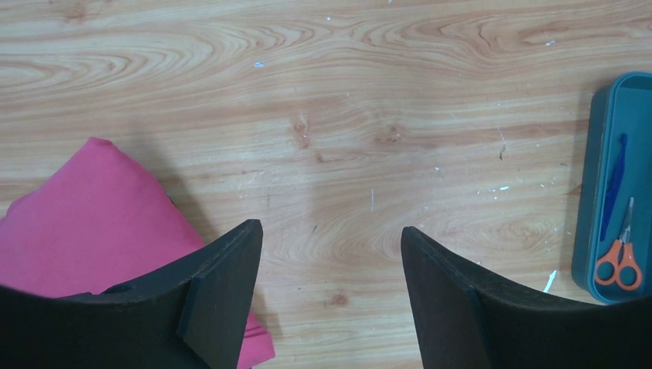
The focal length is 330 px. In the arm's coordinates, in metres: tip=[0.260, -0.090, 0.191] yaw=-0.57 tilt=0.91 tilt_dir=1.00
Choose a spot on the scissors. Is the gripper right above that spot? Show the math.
Scissors: at (623, 245)
Spot straight below the gripper: (332, 214)
Error right in the picture: about 0.290 m
Error up in the picture: about -0.027 m
Picture right, in the arm's axes = (cos(yaw), sin(yaw)) = (cos(-0.57), sin(-0.57)) = (0.842, -0.540)
Picture up, in the arm's axes = (-sin(yaw), cos(yaw)) = (0.540, 0.842)
Move = error right * picture right + error up * picture up = 0.290 * (0.842, -0.540) + (-0.027) * (0.540, 0.842) = (0.230, -0.179) m
New position = tip + move = (0.260, -0.090) + (0.230, -0.179) = (0.490, -0.269) m
Length of the move = sqrt(0.230^2 + (-0.179)^2) = 0.291 m
Lined up (within 0.02 m)? 0.291 >= 0.02, so no
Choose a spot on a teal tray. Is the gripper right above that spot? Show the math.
Teal tray: at (621, 103)
Spot straight below the gripper: (332, 214)
Error right in the picture: about 0.286 m
Error up in the picture: about 0.114 m
Picture right, in the arm's axes = (cos(yaw), sin(yaw)) = (cos(-0.57), sin(-0.57)) = (0.842, -0.540)
Picture up, in the arm's axes = (-sin(yaw), cos(yaw)) = (0.540, 0.842)
Move = error right * picture right + error up * picture up = 0.286 * (0.842, -0.540) + 0.114 * (0.540, 0.842) = (0.302, -0.058) m
New position = tip + move = (0.260, -0.090) + (0.302, -0.058) = (0.562, -0.148) m
Length of the move = sqrt(0.302^2 + (-0.058)^2) = 0.308 m
Lined up (within 0.02 m)? 0.308 >= 0.02, so no
